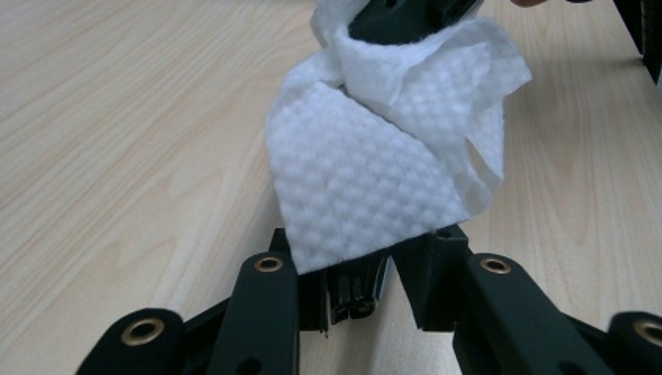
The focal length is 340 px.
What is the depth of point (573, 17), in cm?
28.5
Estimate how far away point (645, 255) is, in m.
0.144
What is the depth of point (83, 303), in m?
0.127
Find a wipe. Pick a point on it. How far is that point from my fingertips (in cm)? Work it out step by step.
Where the fingertips would meet: pixel (359, 210), depth: about 11.4 cm
Wipe: pixel (384, 119), depth: about 8.3 cm
Ahead = object depth - fingertip depth = 8.3 - 11.4 = -3.1 cm
Right of the fingertips: about 0.4 cm
Down from the fingertips: about -2.4 cm
Distance = sqrt(ahead^2 + right^2 + down^2) = sqrt((-3.1)^2 + 0.4^2 + (-2.4)^2) = 3.9 cm
